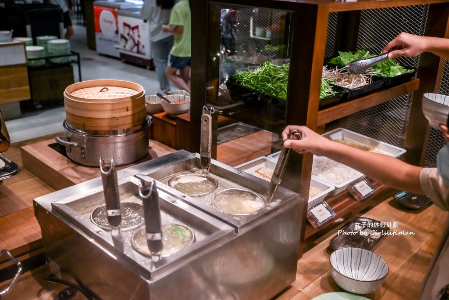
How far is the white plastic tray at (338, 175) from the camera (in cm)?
211.7
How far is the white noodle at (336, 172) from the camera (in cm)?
229.5
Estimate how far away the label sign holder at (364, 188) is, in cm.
219.5
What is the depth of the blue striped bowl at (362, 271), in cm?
170.3
